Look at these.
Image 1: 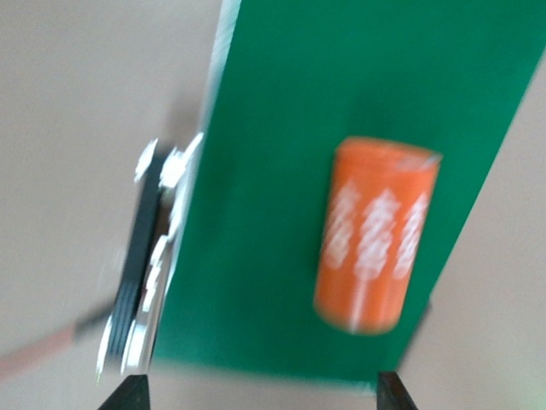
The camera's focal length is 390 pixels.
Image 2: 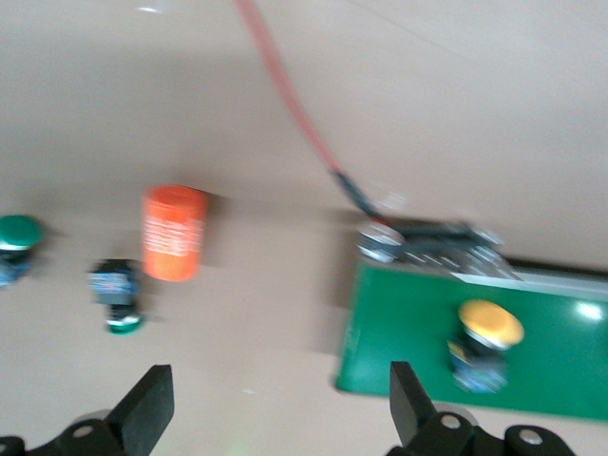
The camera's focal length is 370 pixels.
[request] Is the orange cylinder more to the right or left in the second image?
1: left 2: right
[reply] 1
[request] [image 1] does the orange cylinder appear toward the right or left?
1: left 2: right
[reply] 2
